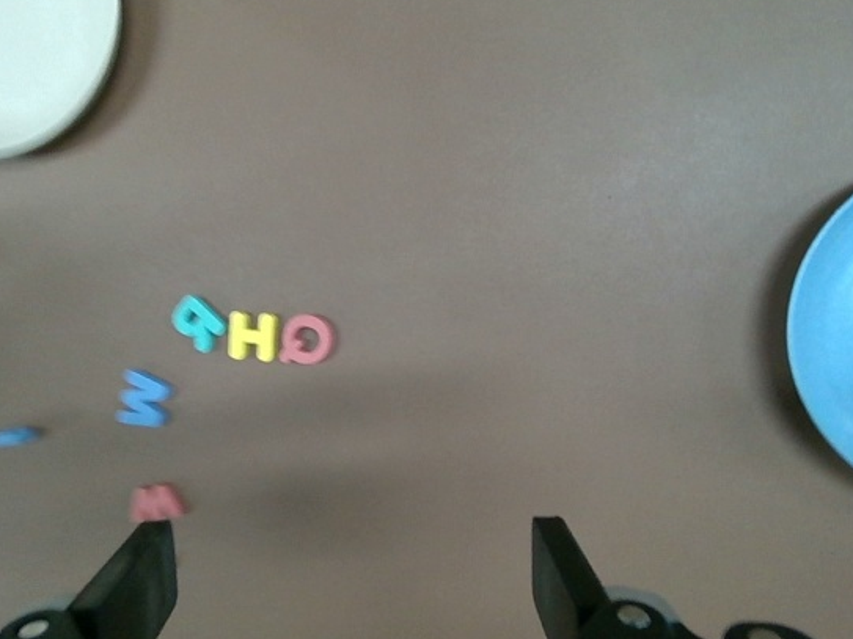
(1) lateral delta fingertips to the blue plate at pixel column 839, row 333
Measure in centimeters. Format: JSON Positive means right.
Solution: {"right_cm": 26.4}
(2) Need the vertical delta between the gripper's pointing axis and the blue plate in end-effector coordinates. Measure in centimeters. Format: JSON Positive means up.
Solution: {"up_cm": 2.3}
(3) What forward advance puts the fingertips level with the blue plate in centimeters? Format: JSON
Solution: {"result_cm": 17.8}
